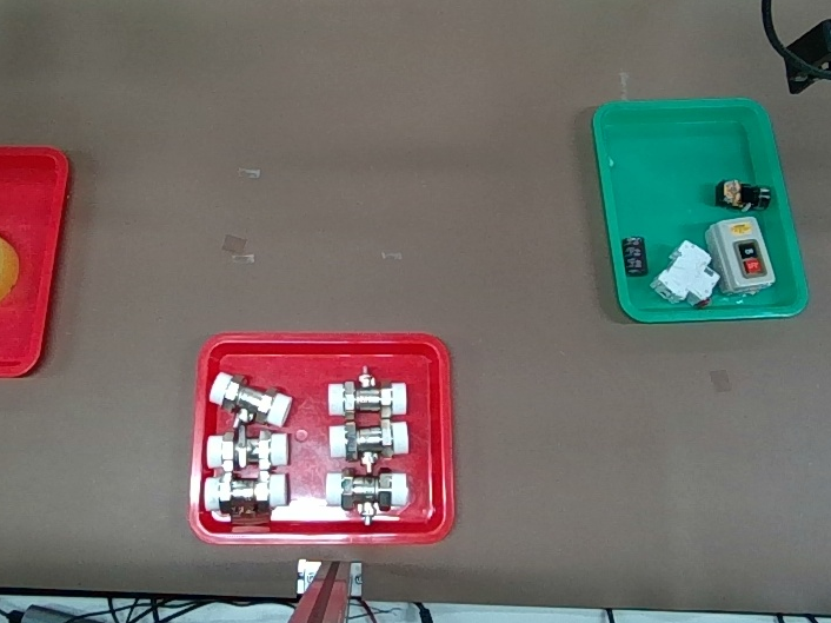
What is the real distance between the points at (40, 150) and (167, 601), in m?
0.65
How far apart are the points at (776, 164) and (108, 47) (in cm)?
102.9
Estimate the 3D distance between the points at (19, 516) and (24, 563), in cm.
5.7
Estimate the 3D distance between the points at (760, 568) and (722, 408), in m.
0.20
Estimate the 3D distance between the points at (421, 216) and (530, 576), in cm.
49.7
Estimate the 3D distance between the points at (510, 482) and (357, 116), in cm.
57.0
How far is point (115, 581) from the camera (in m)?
0.97
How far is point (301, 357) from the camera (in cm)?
105.3
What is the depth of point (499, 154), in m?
1.16
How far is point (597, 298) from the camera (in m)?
1.08
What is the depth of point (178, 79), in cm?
119.9
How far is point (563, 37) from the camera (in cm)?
122.4
